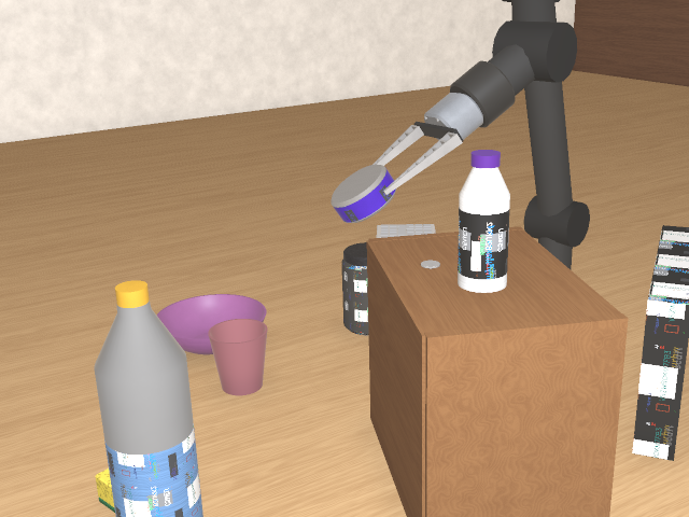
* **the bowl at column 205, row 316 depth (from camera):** 145 centimetres
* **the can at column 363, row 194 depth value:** 106 centimetres
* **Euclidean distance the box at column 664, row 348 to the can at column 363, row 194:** 41 centimetres
